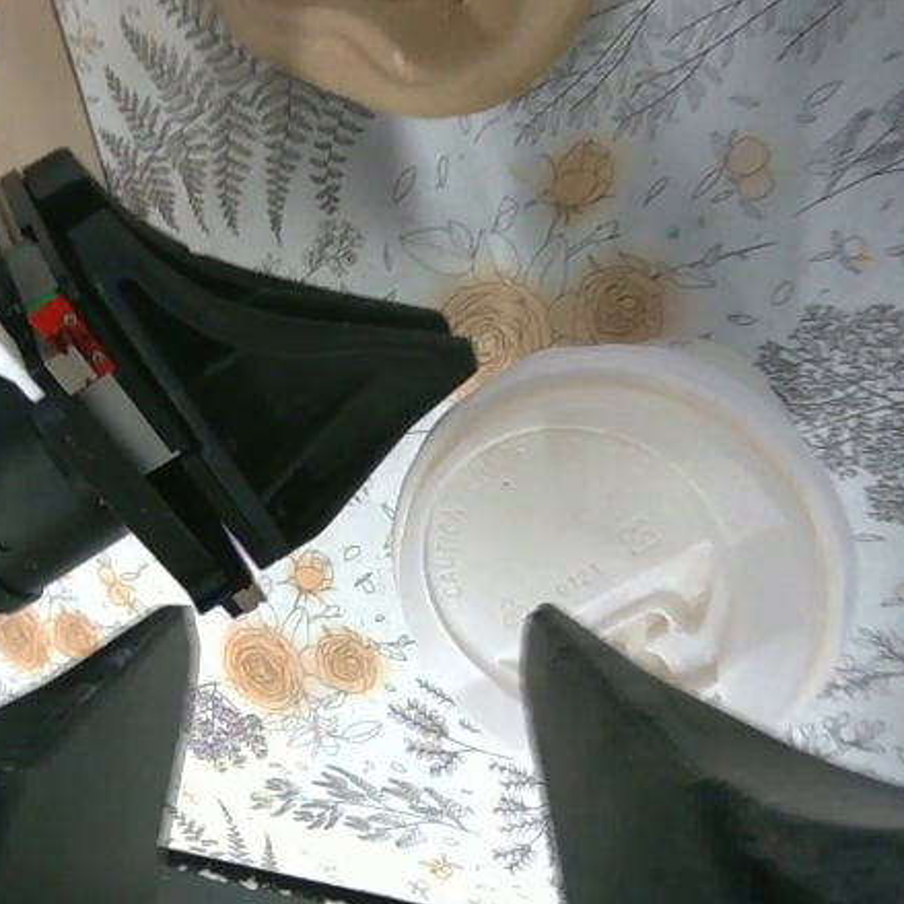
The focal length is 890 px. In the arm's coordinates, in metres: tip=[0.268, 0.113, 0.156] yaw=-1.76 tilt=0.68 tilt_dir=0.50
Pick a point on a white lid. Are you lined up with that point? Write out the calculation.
White lid: at (622, 493)
Where the gripper would land if it went straight down: (445, 531)
Error right in the picture ~ 0.034 m
Error up in the picture ~ 0.014 m
Picture right, in the arm's axes = (cos(yaw), sin(yaw)) = (cos(-1.76), sin(-1.76)) = (-0.188, -0.982)
Picture up, in the arm's axes = (-sin(yaw), cos(yaw)) = (0.982, -0.188)
Move = error right * picture right + error up * picture up = 0.034 * (-0.188, -0.982) + 0.014 * (0.982, -0.188) = (0.007, -0.036) m
New position = tip + move = (0.268, 0.113) + (0.007, -0.036) = (0.275, 0.077) m
Distance to move = sqrt(0.007**2 + (-0.036)**2) = 0.037 m
Lined up (within 0.02 m)? 0.037 >= 0.02, so no
